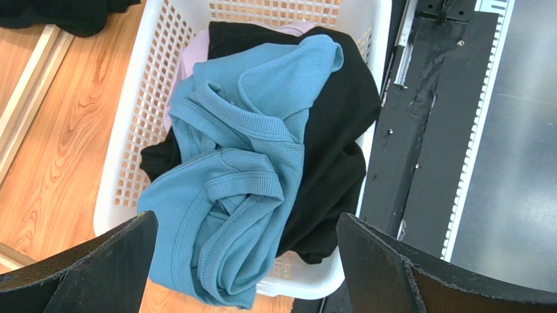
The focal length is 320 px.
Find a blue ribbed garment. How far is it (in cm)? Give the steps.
Pixel: (220, 201)
Edges: (183, 293), (269, 44)
Size in the image = sqrt((269 - 183)^2 + (293 - 44)^2) = 263 px
Physical size: about 25.3 cm
Depth = focal length * physical size / size in the image = 320 * 25.3 / 263 = 30.8 cm
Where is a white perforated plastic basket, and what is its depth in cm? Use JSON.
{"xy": [174, 19], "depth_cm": 39.6}
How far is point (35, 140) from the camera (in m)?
0.471
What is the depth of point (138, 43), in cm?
35.5
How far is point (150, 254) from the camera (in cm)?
14.1
